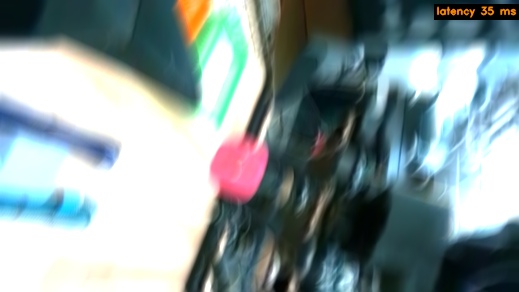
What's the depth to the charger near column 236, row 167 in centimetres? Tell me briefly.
The camera is separated from the charger near column 236, row 167 by 17.3 cm.
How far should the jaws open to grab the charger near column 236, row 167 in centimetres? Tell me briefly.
Side to side, the width of the charger near column 236, row 167 is about 3.5 cm.
